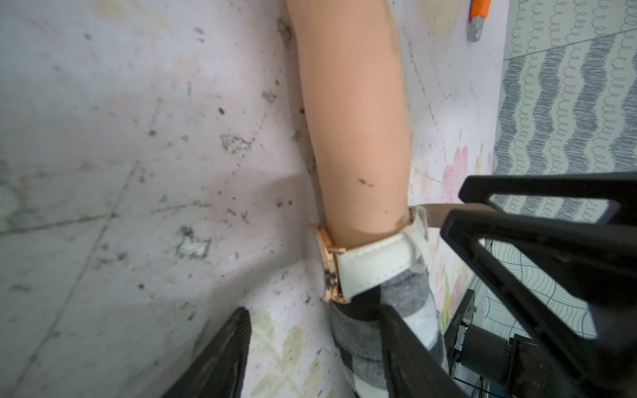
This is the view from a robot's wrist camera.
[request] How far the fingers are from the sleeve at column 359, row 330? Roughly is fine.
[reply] 1 in
